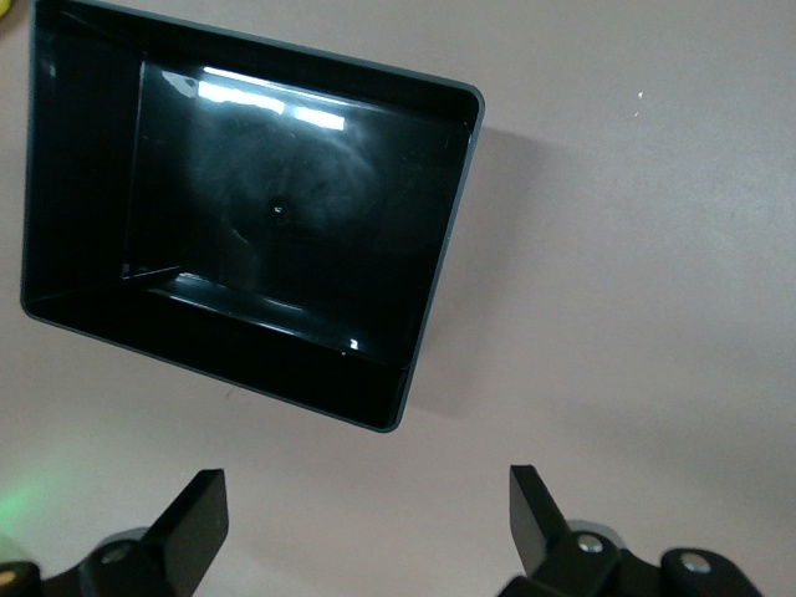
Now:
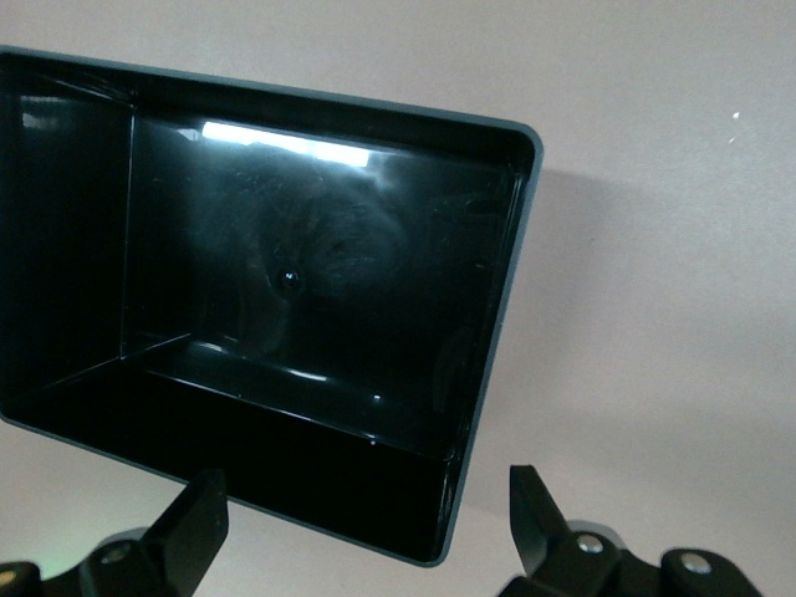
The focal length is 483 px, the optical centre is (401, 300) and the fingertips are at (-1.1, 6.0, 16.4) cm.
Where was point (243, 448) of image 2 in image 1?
[233, 348]
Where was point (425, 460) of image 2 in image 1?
[387, 368]
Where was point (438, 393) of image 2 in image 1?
[398, 314]
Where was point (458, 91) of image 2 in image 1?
[427, 59]
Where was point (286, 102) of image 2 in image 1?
[282, 56]
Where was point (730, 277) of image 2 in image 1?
[631, 223]
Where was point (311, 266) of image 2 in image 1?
[297, 201]
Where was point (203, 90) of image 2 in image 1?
[209, 40]
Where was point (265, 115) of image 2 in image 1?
[263, 67]
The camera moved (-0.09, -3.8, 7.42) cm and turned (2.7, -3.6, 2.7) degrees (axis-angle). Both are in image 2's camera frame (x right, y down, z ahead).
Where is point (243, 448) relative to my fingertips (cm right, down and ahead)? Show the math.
Same point in image 1: (233, 348)
Lens distortion: small
Corrected for the turn = (233, 348) rotated by (-2.7, 3.6, -2.7) degrees = (268, 377)
Shift in y = 377 - 448 = -71 px
Pixels from centre = 377 - 300 = 77 px
Depth = (focal length * move down - pixels from centre * move ahead) / shift = (483 * (-3.8) - 77 * 7.42) / (-71) = (-1835.4 - 571.34) / (-71) = -2406.74 / (-71) = 33.9 cm
Right of the camera ≈ -11.2 cm
Down from the camera ≈ 10.5 cm
Offset = (right, down, depth) - fingertips = (-11.2, 10.5, 33.9) - (-1.1, 6.0, 16.4) = (-10.1, 4.5, 17.5) cm
Between the fingers? no
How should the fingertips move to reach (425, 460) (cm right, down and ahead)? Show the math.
Same point in image 1: (387, 368)
Lens distortion: small
Corrected for the turn = (387, 368) rotated by (-2.7, 3.6, -2.7) degrees = (421, 391)
Shift in y = 391 - 460 = -69 px
Pixels from centre = 391 - 300 = 91 px
Depth = (focal length * move down - pixels from centre * move ahead) / shift = (483 * (-3.8) - 91 * 7.42) / (-69) = (-1835.4 - 675.22) / (-69) = -2510.62 / (-69) = 36.4 cm
Right of the camera = (x - centre x) * depth / focal length = (425 - 401) * 36.4 / 483 = 1.8 cm
Down from the camera = (y - centre y) * depth / focal length = (460 - 300) * 36.4 / 483 = 12.1 cm
Offset = (right, down, depth) - fingertips = (1.8, 12.1, 36.4) - (-1.1, 6.0, 16.4) = (2.9, 6.1, 20.0) cm
Between the fingers? no
